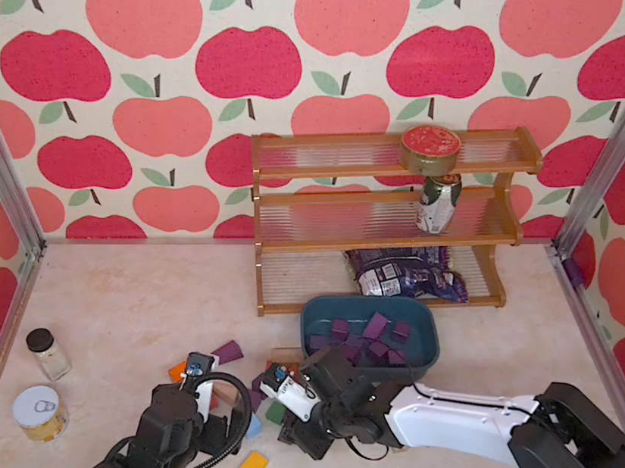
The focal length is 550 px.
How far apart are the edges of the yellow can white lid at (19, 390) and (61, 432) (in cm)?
10.0
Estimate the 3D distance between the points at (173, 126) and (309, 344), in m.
0.487
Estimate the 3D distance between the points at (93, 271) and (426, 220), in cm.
68.9
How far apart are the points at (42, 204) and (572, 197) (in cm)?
113.9
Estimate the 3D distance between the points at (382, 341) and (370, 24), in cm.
56.1
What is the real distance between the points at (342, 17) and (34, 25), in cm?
50.7
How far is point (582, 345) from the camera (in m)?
1.065
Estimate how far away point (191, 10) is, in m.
0.900
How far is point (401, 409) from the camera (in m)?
0.646
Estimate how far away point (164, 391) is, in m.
0.681
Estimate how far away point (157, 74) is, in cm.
98.5
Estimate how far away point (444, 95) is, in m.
1.022
